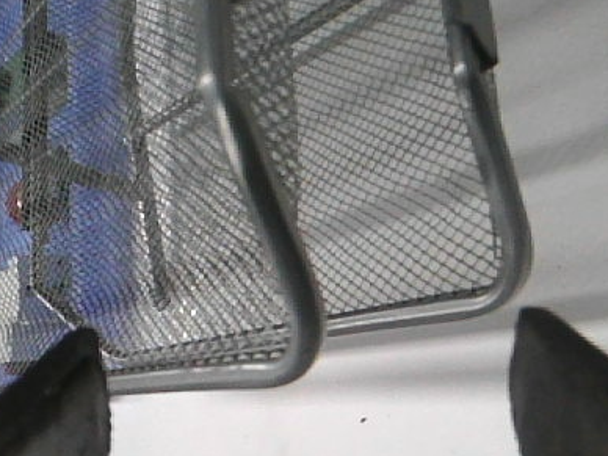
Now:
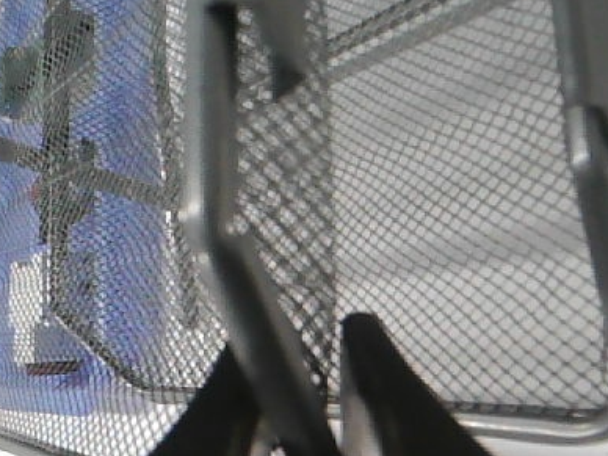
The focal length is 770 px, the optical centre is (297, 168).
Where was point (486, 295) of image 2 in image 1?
[418, 240]
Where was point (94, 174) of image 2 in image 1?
[70, 162]
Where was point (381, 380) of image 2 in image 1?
on the gripper
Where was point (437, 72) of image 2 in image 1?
[370, 54]
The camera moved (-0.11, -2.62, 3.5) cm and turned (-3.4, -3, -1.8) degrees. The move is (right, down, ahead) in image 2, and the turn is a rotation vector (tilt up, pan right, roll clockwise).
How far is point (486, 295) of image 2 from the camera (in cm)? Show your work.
Same point in image 1: (418, 240)
Lens distortion: small
With the camera's turn undone = (418, 240) rotated by (3.4, 3, 1.8) degrees = (458, 199)
Disparity in y = 199 - 295 = -96 px
Pixels from centre = 199 - 168 = 31 px
Depth = (focal length * move down - pixels from centre * move ahead) / disparity = (770 * (-2.62) - 31 * 3.5) / (-96) = (-2017.4 - 108.5) / (-96) = -2125.9 / (-96) = 22.1 cm
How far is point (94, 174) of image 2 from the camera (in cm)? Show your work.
Same point in image 1: (70, 162)
Lens distortion: small
With the camera's turn undone = (70, 162) rotated by (3.4, 3, 1.8) degrees = (114, 110)
Disparity in y = 110 - 174 = -64 px
Pixels from centre = 110 - 168 = -58 px
Depth = (focal length * move down - pixels from centre * move ahead) / disparity = (770 * (-2.62) - (-58) * 3.5) / (-64) = (-2017.4 - (-203)) / (-64) = -1814.4 / (-64) = 28.4 cm
